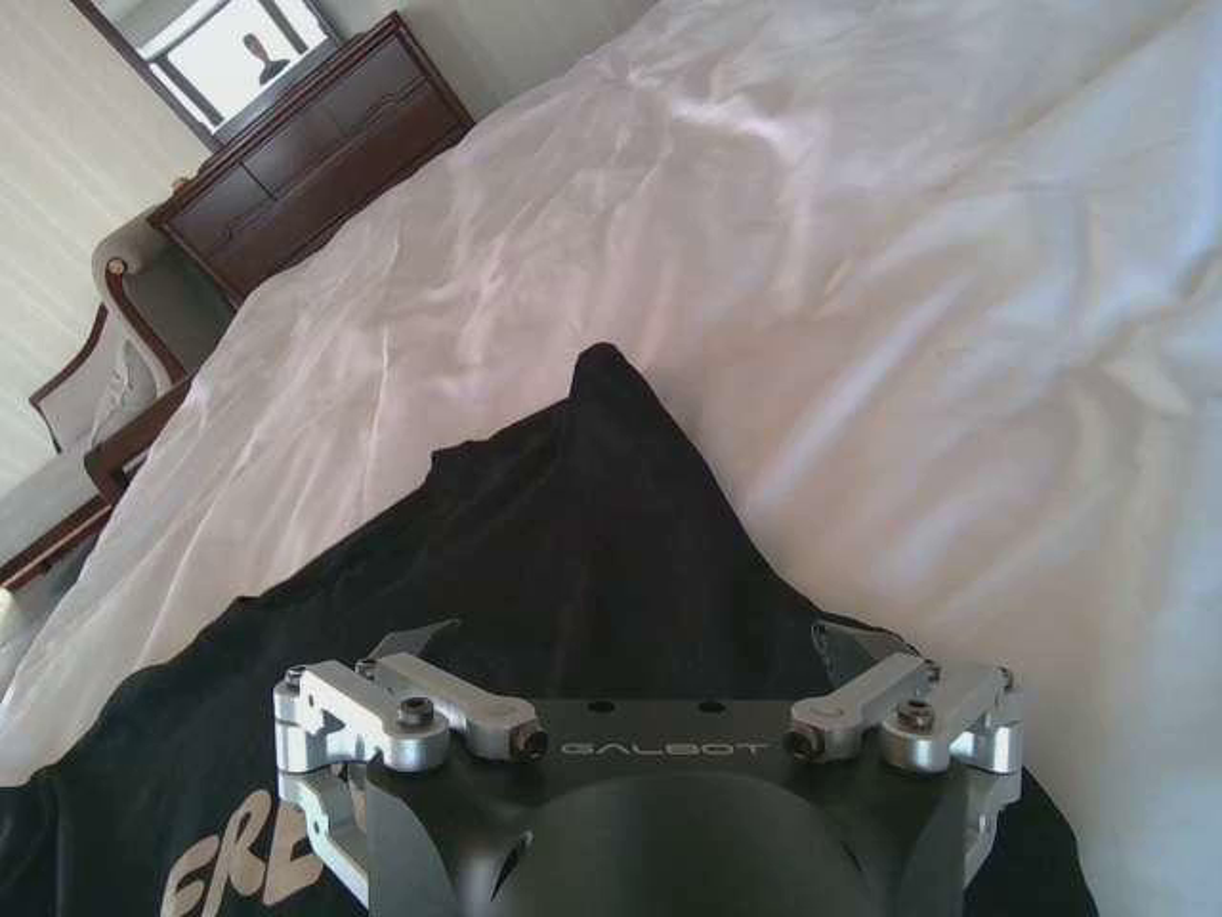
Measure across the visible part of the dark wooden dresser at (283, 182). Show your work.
True span ≈ 106.2 cm
Endpoints: (190, 253), (434, 67)
Span in pixels = √((434 − 190)² + (253 − 67)²) = 307 px
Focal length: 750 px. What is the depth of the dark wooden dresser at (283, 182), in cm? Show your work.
Distance = focal length × true span / span in pixels = 750 × 106.2 / 307 = 259.4 cm
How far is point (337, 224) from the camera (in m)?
2.626
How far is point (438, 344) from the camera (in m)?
0.625
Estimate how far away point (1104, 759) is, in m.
0.183
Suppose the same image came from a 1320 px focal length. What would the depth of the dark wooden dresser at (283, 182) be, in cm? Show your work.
Distance = focal length × true span / span in pixels = 1320 × 106.2 / 307 = 456.6 cm
